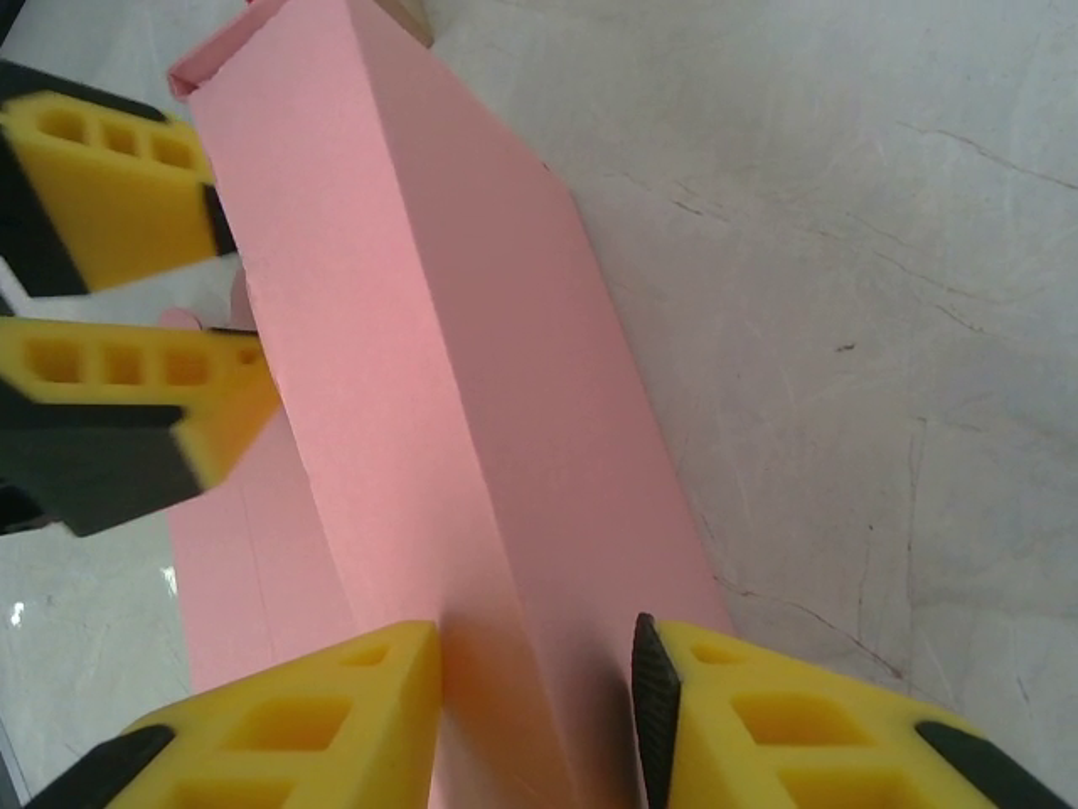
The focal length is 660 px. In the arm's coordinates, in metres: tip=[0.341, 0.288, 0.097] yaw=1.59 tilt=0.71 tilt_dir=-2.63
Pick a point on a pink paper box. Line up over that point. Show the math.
Pink paper box: at (496, 496)
Going straight down, the gripper lands at: (541, 656)
Offset right in the picture ≈ -0.005 m
Offset up in the picture ≈ 0.023 m
Picture right, in the arm's axes = (cos(yaw), sin(yaw)) = (cos(1.59), sin(1.59)) = (-0.019, 1.000)
Picture up, in the arm's axes = (-sin(yaw), cos(yaw)) = (-1.000, -0.019)
Move = offset right × picture right + offset up × picture up = -0.005 × (-0.019, 1.000) + 0.023 × (-1.000, -0.019) = (-0.023, -0.005) m
Target = tip + move = (0.341, 0.288) + (-0.023, -0.005) = (0.318, 0.283) m
Length of the move = √((-0.023)² + (-0.005)²) = 0.024 m
Lined up before the move (within 0.02 m)? 0.024 ≥ 0.02, so no
